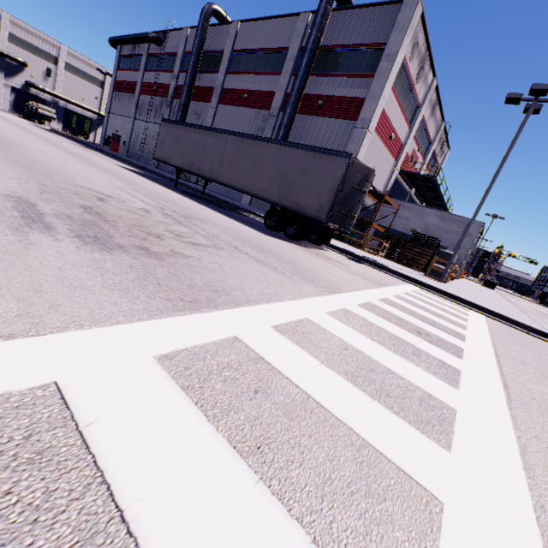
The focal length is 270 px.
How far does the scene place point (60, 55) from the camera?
52.1 m

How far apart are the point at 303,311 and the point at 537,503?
2.70 metres

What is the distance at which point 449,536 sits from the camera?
1443 mm

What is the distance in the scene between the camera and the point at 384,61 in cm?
1733

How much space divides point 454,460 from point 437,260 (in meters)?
17.8

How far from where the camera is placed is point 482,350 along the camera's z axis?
5375mm

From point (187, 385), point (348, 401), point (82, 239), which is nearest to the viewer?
point (187, 385)

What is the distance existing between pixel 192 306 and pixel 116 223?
3.12 metres

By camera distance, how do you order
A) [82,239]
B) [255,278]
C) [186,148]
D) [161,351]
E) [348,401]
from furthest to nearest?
[186,148] → [255,278] → [82,239] → [348,401] → [161,351]

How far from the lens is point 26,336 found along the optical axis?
68.3 inches

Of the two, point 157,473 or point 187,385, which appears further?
point 187,385

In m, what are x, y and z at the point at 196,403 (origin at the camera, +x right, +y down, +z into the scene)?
(-0.48, 0.80, 1.70)

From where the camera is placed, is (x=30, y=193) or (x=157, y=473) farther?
(x=30, y=193)

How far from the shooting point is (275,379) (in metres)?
2.20

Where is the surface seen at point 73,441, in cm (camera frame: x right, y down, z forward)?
(-91, 76, 125)

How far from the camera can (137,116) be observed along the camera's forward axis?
3562 cm

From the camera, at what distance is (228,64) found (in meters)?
25.7

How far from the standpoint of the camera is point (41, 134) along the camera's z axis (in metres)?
23.2

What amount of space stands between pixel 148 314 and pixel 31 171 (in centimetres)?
703

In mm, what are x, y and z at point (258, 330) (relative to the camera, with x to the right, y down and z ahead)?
(-167, 602, 2896)

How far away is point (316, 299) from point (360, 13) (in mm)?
23212

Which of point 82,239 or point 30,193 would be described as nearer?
point 82,239

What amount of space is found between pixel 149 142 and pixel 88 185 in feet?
103
